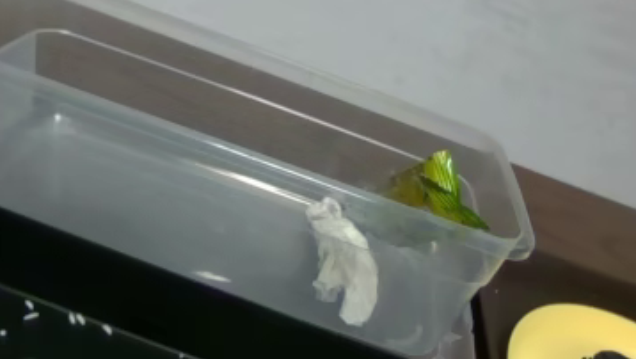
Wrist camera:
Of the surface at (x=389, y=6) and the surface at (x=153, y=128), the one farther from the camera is the surface at (x=389, y=6).
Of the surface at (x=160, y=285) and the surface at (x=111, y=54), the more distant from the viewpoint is the surface at (x=111, y=54).
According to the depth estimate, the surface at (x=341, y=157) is 39.6 centimeters from the camera.
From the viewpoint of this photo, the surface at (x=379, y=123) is 38.2 centimeters away.
